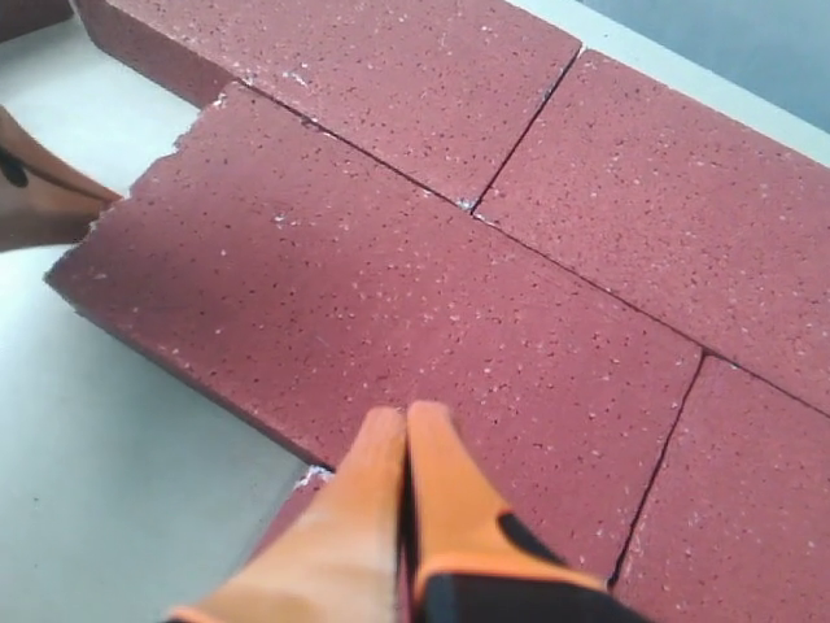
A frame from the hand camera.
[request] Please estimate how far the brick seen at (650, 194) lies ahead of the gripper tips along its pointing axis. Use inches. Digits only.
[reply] 7.1
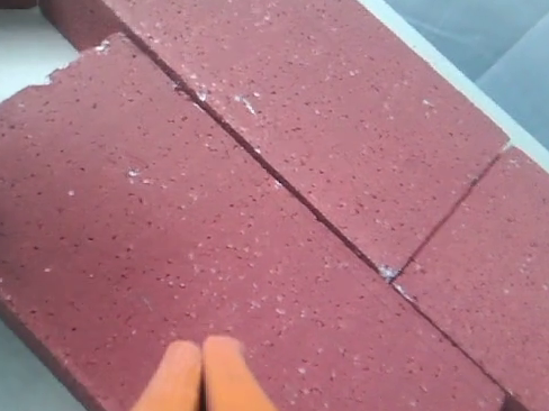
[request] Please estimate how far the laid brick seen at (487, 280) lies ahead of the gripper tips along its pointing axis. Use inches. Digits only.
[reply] 4.9
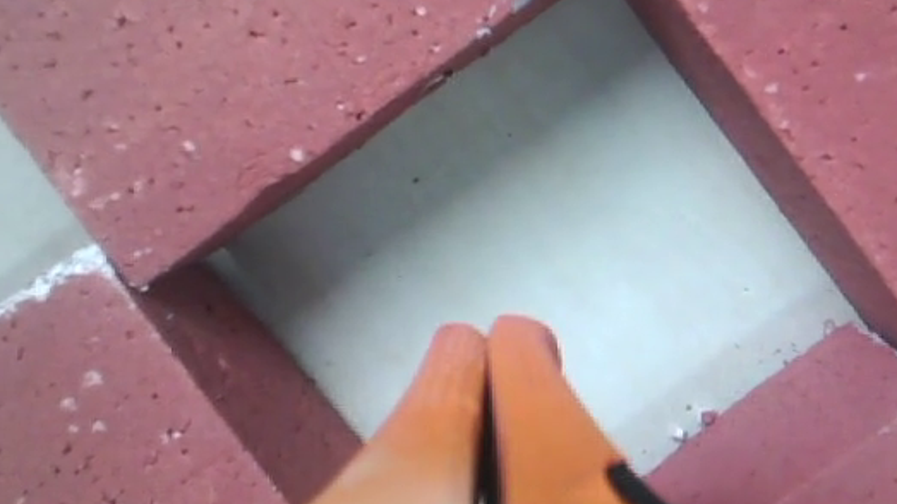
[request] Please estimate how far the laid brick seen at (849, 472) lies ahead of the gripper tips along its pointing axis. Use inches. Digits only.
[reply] 1.3
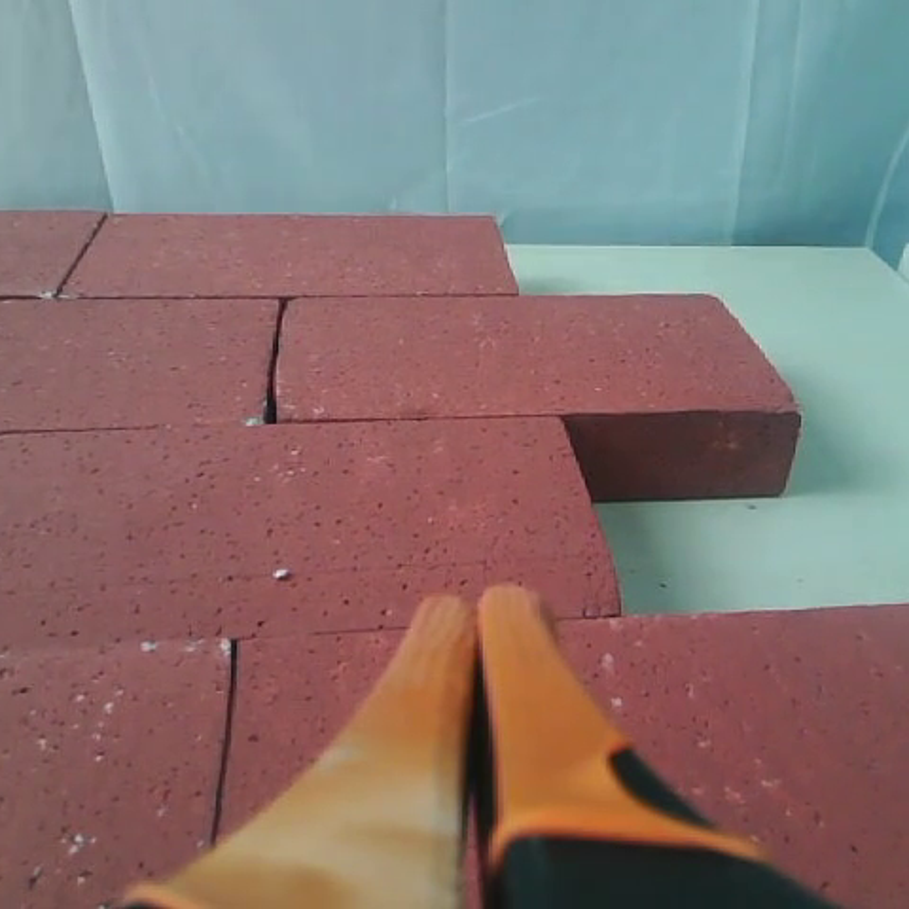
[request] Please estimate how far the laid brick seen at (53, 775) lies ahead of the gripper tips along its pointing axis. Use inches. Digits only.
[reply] 3.6
